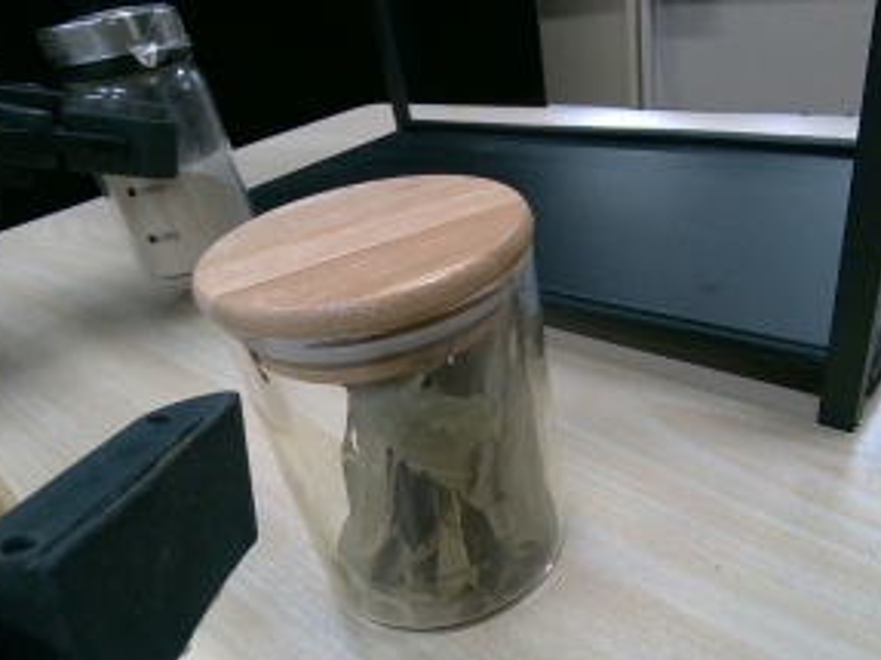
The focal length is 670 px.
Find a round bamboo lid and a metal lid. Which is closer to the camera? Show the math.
Round bamboo lid: pixel (345, 268), depth ≈ 10.0 cm
Metal lid: pixel (139, 32), depth ≈ 29.1 cm
Compare the depths: 10.0 < 29.1
Answer: round bamboo lid
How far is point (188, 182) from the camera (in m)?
0.32
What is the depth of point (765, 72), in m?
1.52
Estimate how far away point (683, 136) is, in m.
0.40
